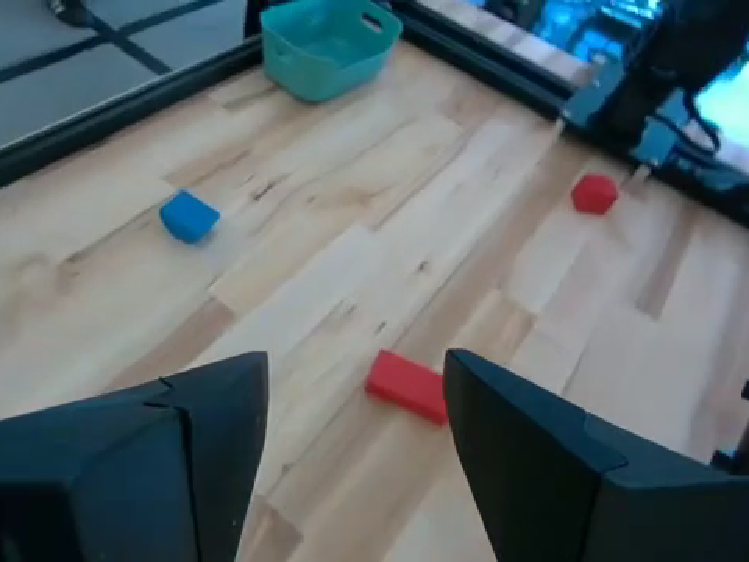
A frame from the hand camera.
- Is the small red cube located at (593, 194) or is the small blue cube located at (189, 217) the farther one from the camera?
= small red cube
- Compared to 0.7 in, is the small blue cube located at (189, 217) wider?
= yes
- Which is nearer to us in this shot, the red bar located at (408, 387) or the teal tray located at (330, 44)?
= red bar
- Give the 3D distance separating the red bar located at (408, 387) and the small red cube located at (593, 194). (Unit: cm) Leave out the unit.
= 31.7
